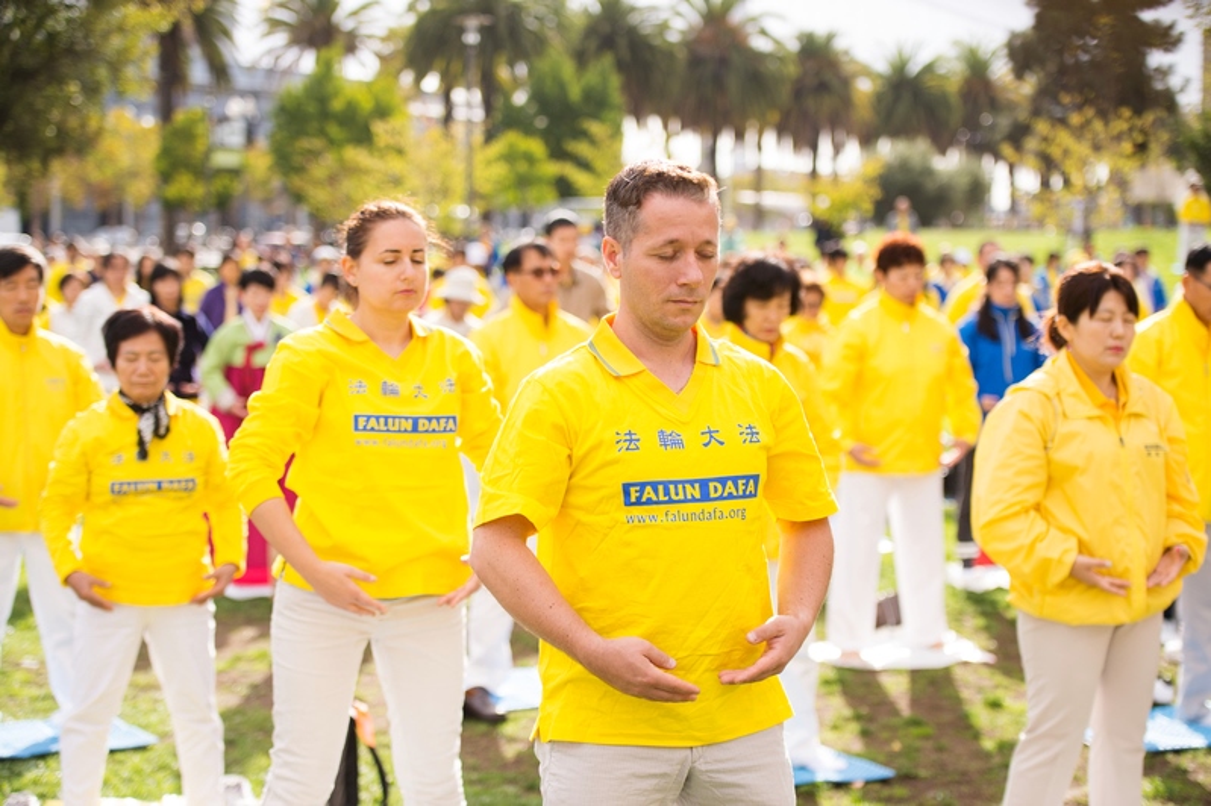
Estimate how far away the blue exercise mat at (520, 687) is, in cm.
730.1
